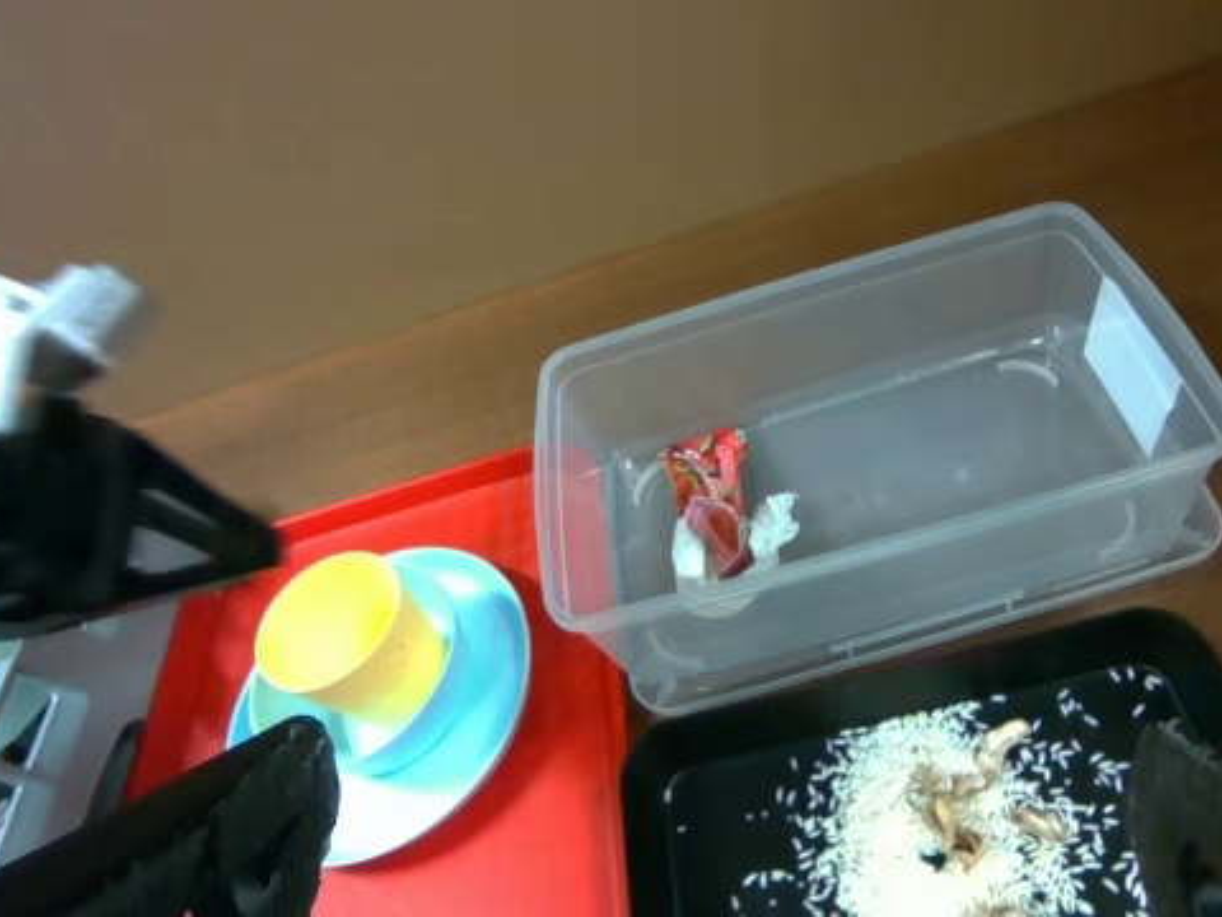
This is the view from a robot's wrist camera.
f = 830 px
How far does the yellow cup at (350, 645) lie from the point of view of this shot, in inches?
15.9 inches
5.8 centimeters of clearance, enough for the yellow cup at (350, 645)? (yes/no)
no
